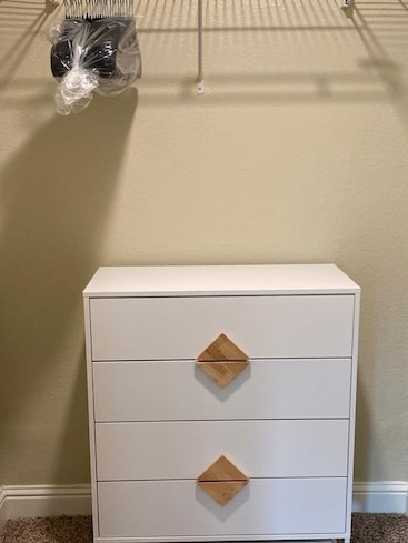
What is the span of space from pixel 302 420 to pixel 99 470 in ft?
1.91

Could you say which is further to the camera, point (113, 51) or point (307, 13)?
point (307, 13)

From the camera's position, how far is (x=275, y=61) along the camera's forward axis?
6.35 feet

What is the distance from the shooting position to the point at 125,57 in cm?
168

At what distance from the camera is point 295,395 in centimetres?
171

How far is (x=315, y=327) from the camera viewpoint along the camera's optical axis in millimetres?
1683

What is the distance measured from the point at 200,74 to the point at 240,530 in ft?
4.37

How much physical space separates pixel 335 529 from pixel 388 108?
1257 millimetres

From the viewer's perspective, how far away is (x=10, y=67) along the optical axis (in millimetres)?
1935

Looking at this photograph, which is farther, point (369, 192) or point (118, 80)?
point (369, 192)

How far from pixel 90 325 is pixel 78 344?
0.43 m

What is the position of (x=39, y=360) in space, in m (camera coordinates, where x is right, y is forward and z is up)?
(-0.54, 2.08, -0.29)

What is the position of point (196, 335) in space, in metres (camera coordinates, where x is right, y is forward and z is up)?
(-0.02, 1.68, -0.17)

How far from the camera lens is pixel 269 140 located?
1963 millimetres

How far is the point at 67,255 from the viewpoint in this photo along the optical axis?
6.63ft

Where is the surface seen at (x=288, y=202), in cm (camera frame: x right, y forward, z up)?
(26, 199, 21)

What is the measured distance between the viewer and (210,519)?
69.4 inches

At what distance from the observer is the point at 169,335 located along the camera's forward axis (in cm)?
168

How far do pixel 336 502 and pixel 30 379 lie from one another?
105cm

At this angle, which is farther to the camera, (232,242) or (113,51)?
(232,242)

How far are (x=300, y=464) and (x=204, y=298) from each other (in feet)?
1.80
